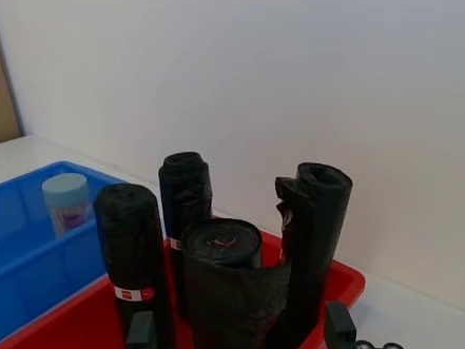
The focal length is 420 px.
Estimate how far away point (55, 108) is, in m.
0.774
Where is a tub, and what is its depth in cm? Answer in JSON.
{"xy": [65, 202], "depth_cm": 47.4}
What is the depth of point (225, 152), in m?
0.541
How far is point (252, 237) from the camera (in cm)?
23.5
